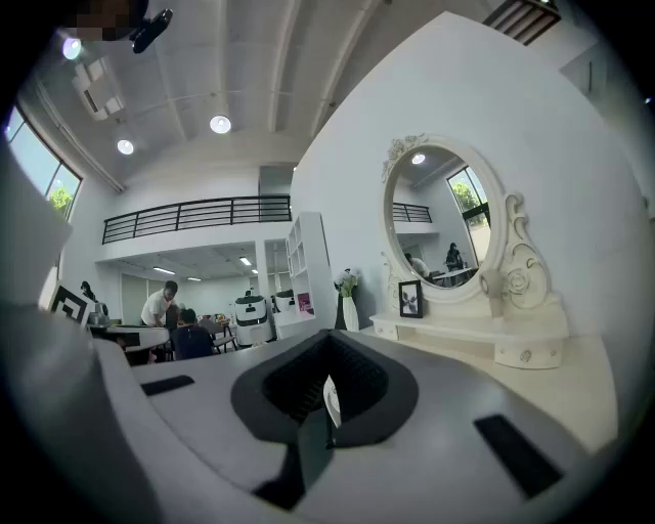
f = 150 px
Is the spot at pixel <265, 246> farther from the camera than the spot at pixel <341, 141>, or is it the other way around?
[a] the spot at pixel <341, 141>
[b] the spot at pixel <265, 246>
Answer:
[b] the spot at pixel <265, 246>
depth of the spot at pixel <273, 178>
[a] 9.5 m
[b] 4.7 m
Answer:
[b] 4.7 m
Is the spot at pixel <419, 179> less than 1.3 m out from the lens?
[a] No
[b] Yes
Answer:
[b] Yes
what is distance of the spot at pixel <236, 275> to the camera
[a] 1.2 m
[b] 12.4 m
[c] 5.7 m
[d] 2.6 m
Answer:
[c] 5.7 m
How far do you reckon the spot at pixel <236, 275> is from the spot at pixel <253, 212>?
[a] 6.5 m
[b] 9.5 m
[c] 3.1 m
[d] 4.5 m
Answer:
[c] 3.1 m
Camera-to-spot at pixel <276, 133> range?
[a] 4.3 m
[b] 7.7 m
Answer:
[a] 4.3 m
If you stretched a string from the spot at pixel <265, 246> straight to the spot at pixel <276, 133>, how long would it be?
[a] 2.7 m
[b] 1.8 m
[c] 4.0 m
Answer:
[c] 4.0 m
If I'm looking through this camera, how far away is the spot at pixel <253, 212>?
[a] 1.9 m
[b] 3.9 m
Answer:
[b] 3.9 m
